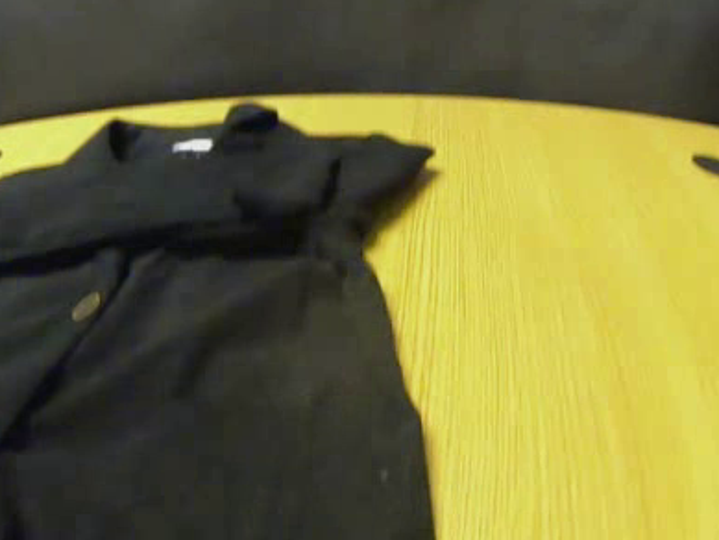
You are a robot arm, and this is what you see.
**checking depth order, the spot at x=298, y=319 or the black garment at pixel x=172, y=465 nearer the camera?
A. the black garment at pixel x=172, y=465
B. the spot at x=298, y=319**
A

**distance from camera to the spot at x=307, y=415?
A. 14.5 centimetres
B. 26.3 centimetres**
B

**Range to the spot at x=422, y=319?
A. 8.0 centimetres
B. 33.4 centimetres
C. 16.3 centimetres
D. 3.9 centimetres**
B

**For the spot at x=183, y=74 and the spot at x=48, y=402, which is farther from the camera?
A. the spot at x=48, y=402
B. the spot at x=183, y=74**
B

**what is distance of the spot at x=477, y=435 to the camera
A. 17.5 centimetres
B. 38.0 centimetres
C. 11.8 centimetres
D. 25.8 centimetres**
D

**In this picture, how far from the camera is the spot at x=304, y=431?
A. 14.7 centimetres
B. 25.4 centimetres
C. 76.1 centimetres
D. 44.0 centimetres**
B

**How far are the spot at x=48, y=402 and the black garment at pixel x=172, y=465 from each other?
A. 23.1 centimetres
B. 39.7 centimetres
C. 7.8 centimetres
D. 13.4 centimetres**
C

